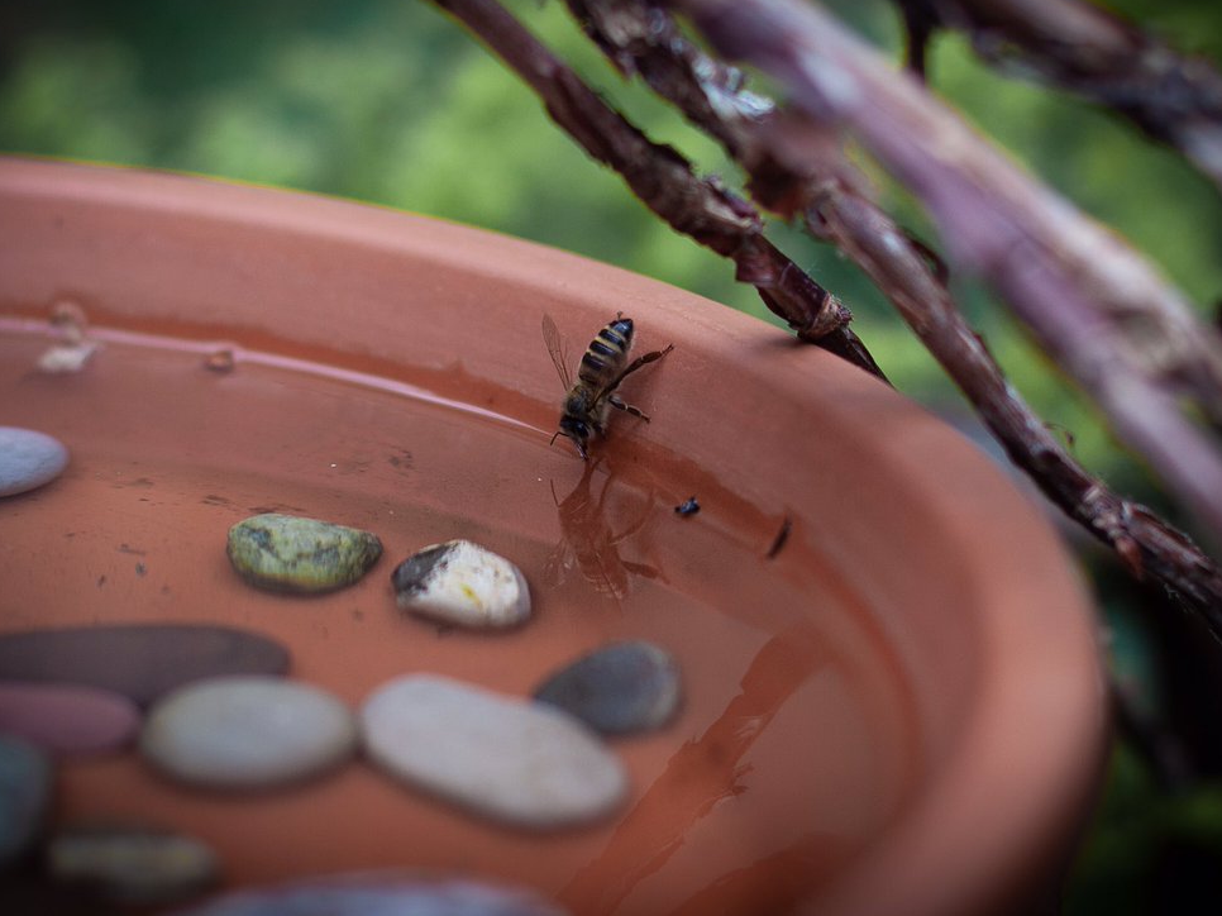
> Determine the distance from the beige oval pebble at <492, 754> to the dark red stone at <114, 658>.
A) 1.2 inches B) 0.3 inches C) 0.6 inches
A) 1.2 inches
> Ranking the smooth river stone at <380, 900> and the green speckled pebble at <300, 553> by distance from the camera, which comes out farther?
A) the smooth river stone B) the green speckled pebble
B) the green speckled pebble
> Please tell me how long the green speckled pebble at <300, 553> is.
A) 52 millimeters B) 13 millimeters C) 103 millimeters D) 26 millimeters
B) 13 millimeters
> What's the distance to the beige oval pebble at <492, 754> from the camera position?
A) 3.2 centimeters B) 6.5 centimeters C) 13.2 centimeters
C) 13.2 centimeters
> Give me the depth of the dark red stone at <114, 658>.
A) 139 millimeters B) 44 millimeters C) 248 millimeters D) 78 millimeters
A) 139 millimeters
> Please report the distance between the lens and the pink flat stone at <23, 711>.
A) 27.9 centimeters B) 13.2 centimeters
B) 13.2 centimeters
